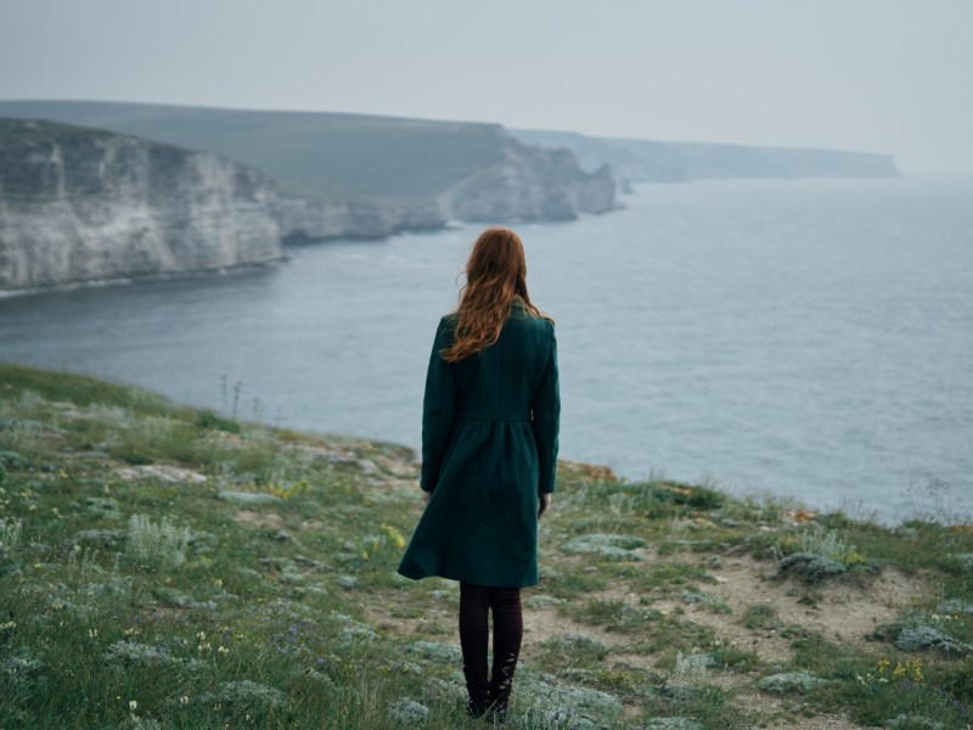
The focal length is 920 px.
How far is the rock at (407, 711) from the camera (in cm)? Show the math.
Opposite edges: (389, 711), (429, 711)
Actual size ≈ 24.2 cm
Size in pixels = 429 − 389 = 40 px
Distance from the camera = focal length × actual size / size in pixels = 920 × 24.2 / 40 = 556.6 cm
